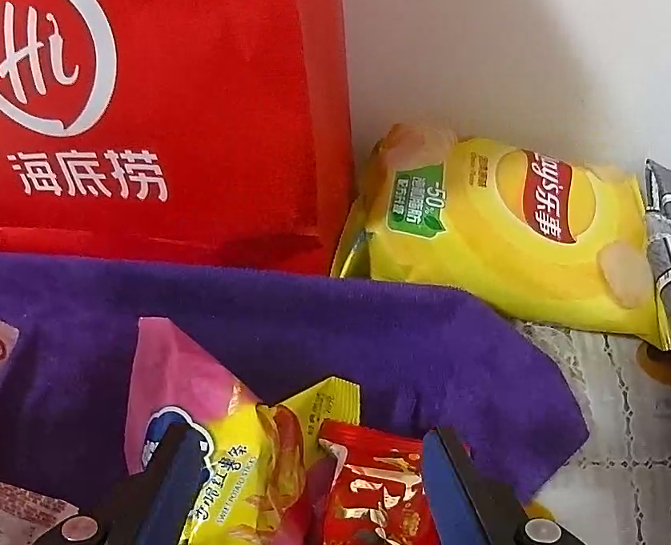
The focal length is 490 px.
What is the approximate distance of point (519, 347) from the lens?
198mm

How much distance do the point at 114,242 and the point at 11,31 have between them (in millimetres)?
120

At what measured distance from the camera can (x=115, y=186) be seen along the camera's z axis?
0.667 feet

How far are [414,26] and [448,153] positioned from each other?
0.254 feet

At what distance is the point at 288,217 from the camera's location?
0.667ft

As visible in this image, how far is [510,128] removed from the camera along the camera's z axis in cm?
29.0

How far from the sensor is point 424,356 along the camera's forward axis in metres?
0.213

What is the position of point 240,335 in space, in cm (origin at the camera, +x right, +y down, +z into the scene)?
(-4.6, 3.1, 23.6)

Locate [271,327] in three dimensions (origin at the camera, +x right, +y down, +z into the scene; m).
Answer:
(-0.030, 0.026, 0.234)

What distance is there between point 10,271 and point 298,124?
19.9cm

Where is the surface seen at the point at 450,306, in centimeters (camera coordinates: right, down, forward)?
(5.0, 1.5, 21.2)

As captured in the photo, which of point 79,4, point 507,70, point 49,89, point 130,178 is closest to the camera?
point 79,4

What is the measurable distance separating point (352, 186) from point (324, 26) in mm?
110

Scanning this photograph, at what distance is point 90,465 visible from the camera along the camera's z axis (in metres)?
0.196

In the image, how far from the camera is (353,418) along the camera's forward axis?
18.4cm

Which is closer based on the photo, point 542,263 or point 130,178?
point 130,178

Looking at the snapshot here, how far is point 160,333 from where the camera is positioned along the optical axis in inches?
6.86

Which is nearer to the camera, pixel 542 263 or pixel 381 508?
pixel 381 508

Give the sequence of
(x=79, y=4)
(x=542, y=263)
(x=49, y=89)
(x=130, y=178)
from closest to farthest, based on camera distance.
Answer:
(x=79, y=4), (x=49, y=89), (x=130, y=178), (x=542, y=263)

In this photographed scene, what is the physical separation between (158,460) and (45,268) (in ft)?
0.655

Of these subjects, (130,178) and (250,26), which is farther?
(130,178)

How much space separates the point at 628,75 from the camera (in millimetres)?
249

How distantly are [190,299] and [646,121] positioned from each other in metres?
0.300
